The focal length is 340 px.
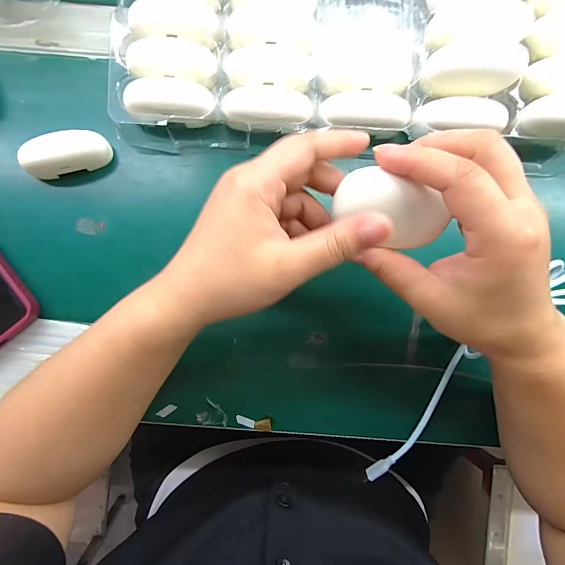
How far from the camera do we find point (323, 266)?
0.577 feet

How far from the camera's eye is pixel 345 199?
0.649 ft

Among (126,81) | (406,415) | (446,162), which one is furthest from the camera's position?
(406,415)

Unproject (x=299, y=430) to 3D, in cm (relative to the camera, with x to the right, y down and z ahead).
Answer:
(1.3, 12.5, 28.1)

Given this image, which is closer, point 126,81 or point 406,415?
point 126,81

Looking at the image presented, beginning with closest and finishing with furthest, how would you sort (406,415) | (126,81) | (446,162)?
1. (446,162)
2. (126,81)
3. (406,415)

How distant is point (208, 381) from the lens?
275 millimetres

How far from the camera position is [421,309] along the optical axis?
0.205m

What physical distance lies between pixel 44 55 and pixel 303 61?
0.686ft

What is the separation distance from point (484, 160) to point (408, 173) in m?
0.034

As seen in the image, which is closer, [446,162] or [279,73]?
[446,162]

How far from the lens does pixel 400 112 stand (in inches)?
10.83

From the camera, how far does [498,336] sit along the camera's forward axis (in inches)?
7.71

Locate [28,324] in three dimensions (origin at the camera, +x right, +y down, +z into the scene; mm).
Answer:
(-207, 35, 258)

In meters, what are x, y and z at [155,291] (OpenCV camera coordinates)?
(-0.073, 0.006, 0.188)

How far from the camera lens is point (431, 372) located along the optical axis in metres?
0.285

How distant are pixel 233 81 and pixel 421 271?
0.198 meters

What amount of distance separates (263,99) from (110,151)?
129 mm

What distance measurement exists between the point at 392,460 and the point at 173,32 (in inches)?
15.21

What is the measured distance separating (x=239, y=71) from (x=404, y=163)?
6.47 inches

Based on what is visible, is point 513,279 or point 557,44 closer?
point 513,279

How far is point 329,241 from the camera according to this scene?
0.172m

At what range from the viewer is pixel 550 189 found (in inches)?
12.21
